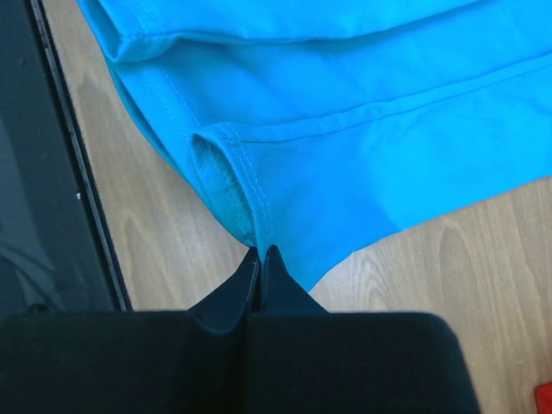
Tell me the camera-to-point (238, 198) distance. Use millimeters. 137 mm.
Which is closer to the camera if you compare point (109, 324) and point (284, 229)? Point (109, 324).
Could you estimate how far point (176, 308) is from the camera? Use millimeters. 266 mm.
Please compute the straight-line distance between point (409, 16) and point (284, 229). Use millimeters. 171 mm.
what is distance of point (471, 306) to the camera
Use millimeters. 274 mm.
